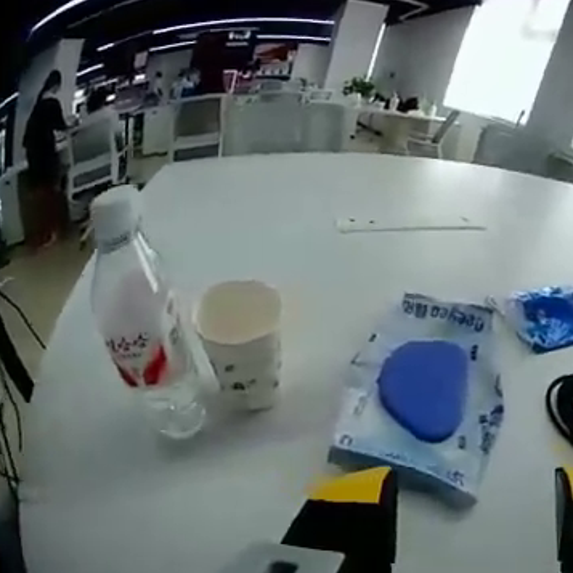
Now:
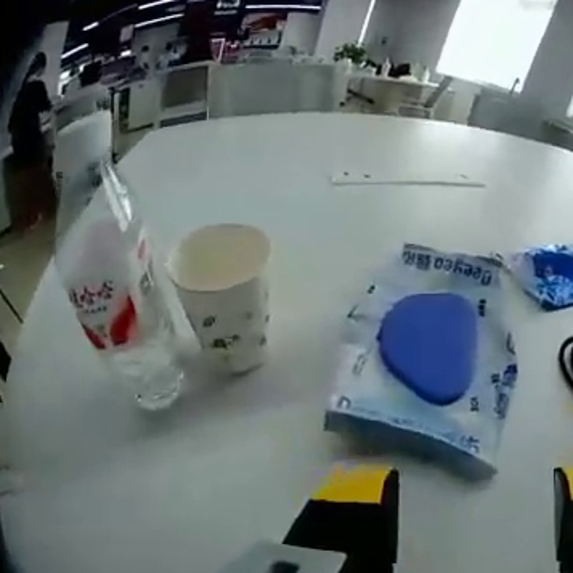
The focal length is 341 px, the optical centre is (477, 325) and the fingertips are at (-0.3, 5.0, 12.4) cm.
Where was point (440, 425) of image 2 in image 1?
[430, 460]
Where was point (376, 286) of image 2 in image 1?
[377, 334]
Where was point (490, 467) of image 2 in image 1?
[472, 498]
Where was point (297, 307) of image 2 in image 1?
[307, 351]
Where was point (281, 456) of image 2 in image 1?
[290, 484]
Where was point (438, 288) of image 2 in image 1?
[434, 335]
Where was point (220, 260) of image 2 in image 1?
[239, 317]
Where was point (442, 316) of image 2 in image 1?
[436, 362]
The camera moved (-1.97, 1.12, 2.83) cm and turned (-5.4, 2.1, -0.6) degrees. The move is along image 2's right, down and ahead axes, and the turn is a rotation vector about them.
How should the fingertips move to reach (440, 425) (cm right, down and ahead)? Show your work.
Match in image 1: (430, 460)
Lens distortion: too large to triangulate
Depth ≈ 20.8 cm
Right of the camera ≈ -2.3 cm
Down from the camera ≈ 6.3 cm
Offset = (right, down, depth) - fingertips = (-2.3, 6.3, 20.8) - (-0.3, 5.0, 12.4) = (-2.0, 1.3, 8.4) cm
If I closed now, would that point be between the fingertips? no
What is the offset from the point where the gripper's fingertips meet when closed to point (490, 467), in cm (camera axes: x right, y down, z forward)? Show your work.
Match in image 1: (472, 498)
Lens distortion: large, but it mostly cancels out here
Without the rotation = (472, 498) rotated by (5.4, -2.1, 0.6) degrees = (458, 459)
Disparity in x = 458 - 490 = -32 px
Pixels from centre = 458 - 477 = -19 px
Depth = (focal length · move right - pixels from centre · move ahead) / disparity = (341 · (-1.97) - (-19) · 2.83) / (-32) = (-671.77 - (-53.77)) / (-32) = -618 / (-32) = 19.3 cm
Right of the camera ≈ 0.8 cm
Down from the camera ≈ 8.6 cm
Offset = (right, down, depth) - fingertips = (0.8, 8.6, 19.3) - (-0.3, 5.0, 12.4) = (1.1, 3.6, 6.9) cm
If I closed now, would that point be between the fingertips? no
